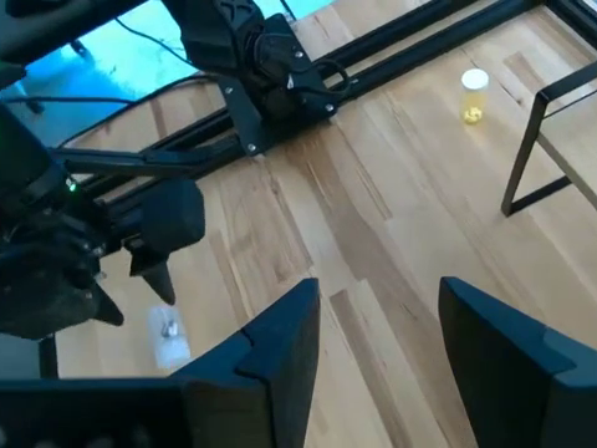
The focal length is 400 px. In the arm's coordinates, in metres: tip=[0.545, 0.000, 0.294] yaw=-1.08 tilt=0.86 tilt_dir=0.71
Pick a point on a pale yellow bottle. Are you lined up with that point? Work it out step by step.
Pale yellow bottle: at (476, 76)
Going straight down, the gripper lands at: (437, 386)
Offset right in the picture ≈ 0.074 m
Offset up in the picture ≈ 0.296 m
Picture right, in the arm's axes = (cos(yaw), sin(yaw)) = (cos(-1.08), sin(-1.08)) = (0.471, -0.882)
Picture up, in the arm's axes = (-sin(yaw), cos(yaw)) = (0.882, 0.471)
Move = offset right * picture right + offset up * picture up = 0.074 * (0.471, -0.882) + 0.296 * (0.882, 0.471) = (0.296, 0.074) m
Target = tip + move = (0.545, 0.000) + (0.296, 0.074) = (0.841, 0.074) m
Distance to move = sqrt(0.296^2 + 0.074^2) = 0.305 m
Lined up (within 0.02 m)? 0.305 >= 0.02, so no
